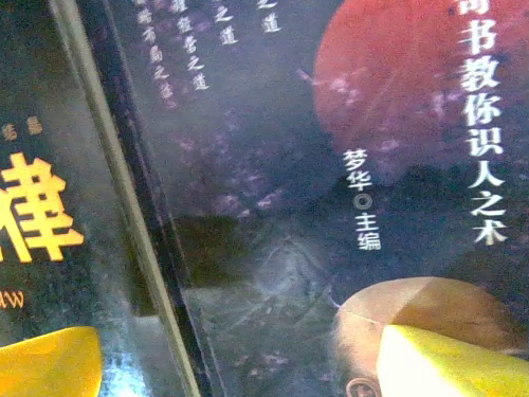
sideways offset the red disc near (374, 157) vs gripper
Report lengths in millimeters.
Right: 24 mm
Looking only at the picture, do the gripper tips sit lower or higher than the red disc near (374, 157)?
Lower
